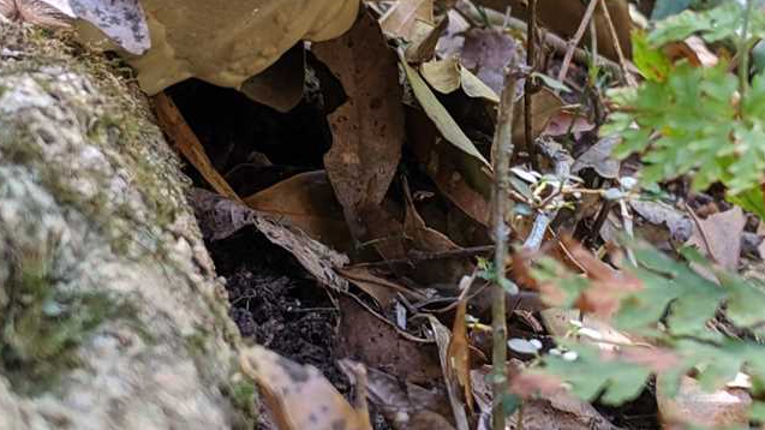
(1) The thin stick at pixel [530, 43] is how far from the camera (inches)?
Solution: about 20.6 inches
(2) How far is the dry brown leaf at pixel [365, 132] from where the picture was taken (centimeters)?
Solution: about 52.9 centimeters
